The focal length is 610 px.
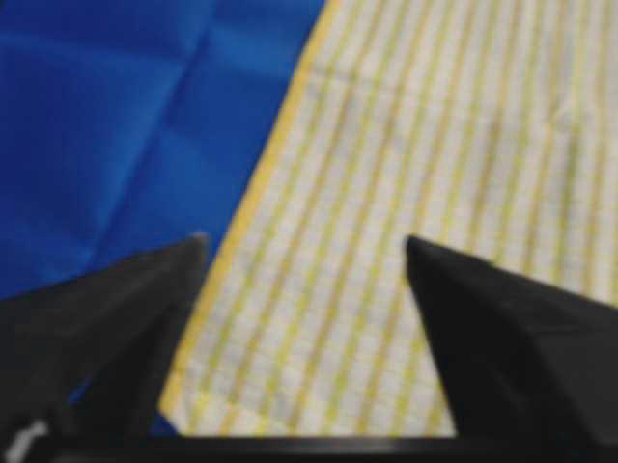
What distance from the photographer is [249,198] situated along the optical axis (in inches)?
11.71

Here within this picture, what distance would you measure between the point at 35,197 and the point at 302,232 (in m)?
0.133

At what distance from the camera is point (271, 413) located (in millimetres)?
247

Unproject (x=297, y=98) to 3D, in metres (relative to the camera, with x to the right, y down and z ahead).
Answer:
(0.000, -0.068, 0.325)

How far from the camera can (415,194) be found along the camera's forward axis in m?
0.295

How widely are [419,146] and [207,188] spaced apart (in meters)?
0.108

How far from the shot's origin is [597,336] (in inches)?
3.26

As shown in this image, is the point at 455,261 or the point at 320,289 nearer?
the point at 455,261

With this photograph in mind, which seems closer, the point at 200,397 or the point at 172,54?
the point at 200,397

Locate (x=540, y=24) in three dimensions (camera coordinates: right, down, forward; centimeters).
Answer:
(13.6, -11.4, 34.3)

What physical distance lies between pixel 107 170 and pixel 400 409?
0.594 feet

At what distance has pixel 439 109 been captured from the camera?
0.317m

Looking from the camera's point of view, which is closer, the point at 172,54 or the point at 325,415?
the point at 325,415

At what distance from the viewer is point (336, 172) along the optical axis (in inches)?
11.93

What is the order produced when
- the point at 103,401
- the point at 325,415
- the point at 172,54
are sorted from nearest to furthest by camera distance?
the point at 103,401, the point at 325,415, the point at 172,54

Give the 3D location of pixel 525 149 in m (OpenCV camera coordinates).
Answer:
(0.112, -0.038, 0.301)

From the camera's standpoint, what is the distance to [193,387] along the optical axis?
252 mm

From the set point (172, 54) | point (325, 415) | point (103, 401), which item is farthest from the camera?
point (172, 54)

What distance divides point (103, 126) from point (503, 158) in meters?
0.204

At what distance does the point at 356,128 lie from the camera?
1.033 ft

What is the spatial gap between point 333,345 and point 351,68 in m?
0.155

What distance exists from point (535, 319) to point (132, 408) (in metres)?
0.076

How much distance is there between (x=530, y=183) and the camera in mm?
292
